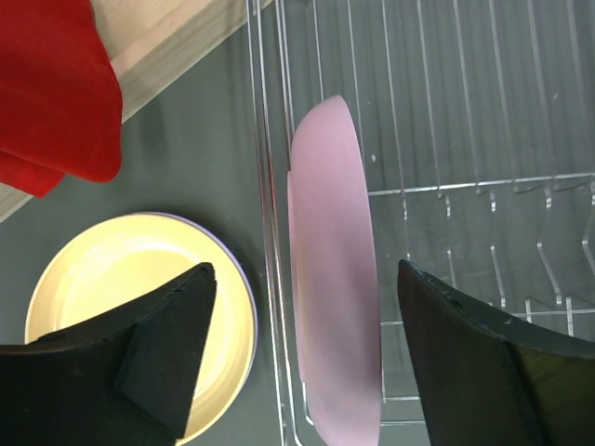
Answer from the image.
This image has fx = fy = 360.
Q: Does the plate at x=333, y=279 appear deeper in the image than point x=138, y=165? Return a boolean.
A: False
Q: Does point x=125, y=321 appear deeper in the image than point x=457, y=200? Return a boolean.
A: False
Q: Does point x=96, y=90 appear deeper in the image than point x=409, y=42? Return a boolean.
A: False
